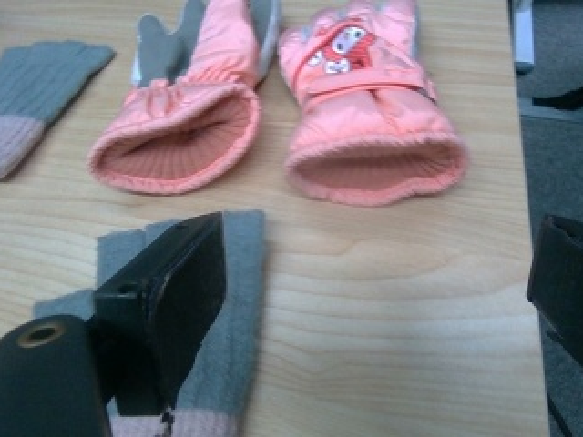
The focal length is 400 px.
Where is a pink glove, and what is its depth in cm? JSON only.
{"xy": [179, 135], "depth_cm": 22.9}
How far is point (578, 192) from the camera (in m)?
0.997
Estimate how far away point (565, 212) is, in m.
0.965
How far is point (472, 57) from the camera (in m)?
0.319
